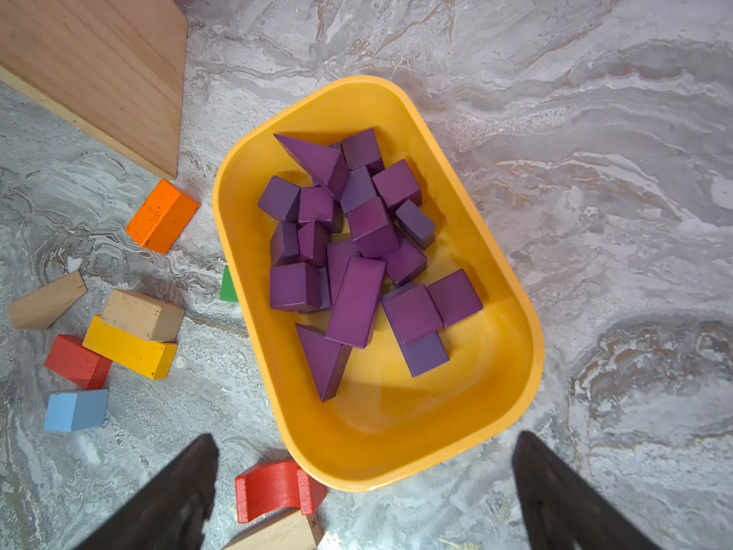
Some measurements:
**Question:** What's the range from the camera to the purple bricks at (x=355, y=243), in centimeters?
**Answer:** In camera coordinates, the purple bricks at (x=355, y=243) has a depth of 23.9 cm.

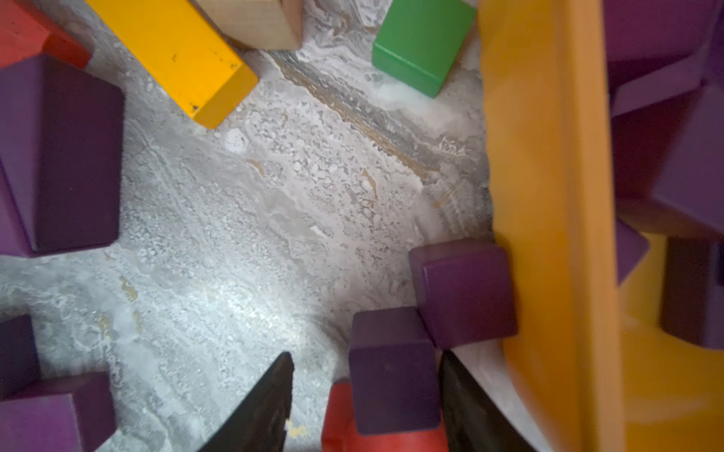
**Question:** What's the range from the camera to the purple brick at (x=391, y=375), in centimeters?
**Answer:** In camera coordinates, the purple brick at (x=391, y=375) has a depth of 8.7 cm.

